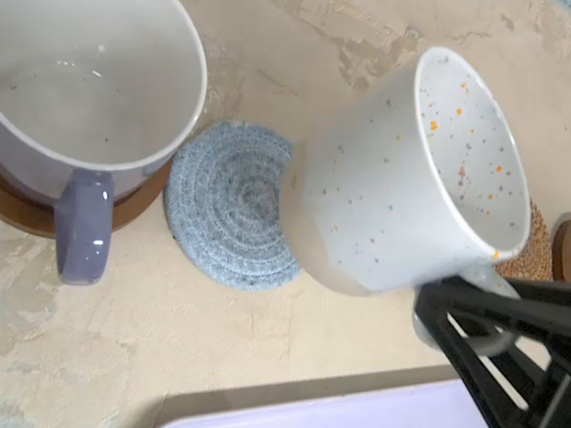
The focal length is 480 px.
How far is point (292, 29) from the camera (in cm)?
35.9
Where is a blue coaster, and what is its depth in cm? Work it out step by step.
Location: (234, 215)
Edges: (225, 121), (235, 288)
Apparent span = √((235 − 225)² + (288 − 121)²) = 167 px
Physical span ≈ 10.0 cm
Depth = focal length × physical span ÷ apparent span = 480 × 10.0 ÷ 167 = 28.7 cm
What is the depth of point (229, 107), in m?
0.318
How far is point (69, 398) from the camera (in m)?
0.238
